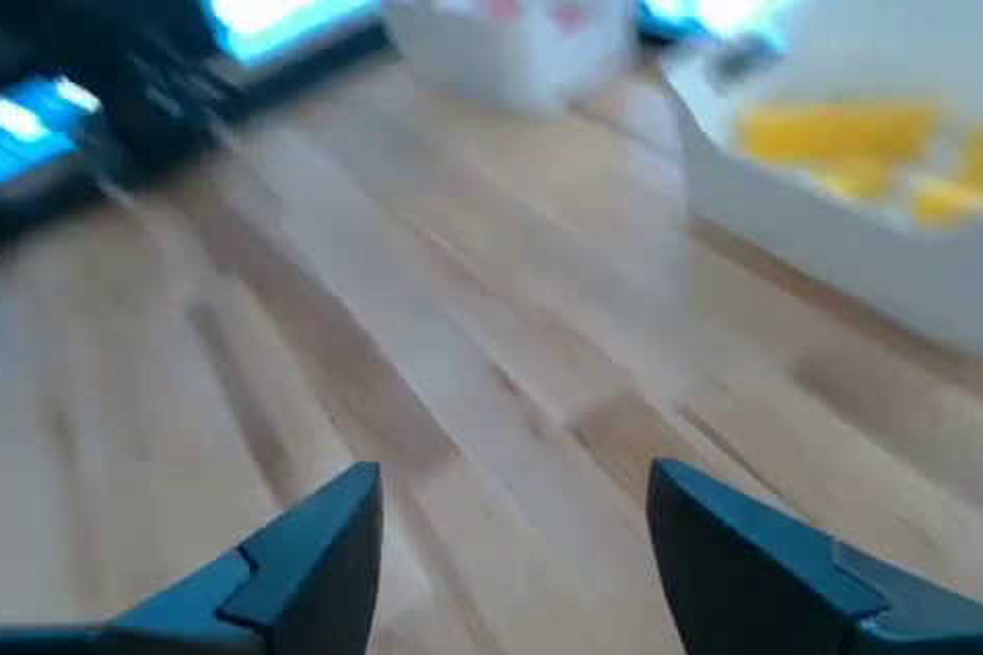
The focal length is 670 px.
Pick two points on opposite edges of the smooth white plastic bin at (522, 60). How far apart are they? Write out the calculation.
Real size ~ 19.3 cm
Edge pixels: (404, 56), (631, 56)
Size in pixels = 631 - 404 = 227 px
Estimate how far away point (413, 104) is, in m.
0.573
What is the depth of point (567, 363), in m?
0.341
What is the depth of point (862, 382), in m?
0.293
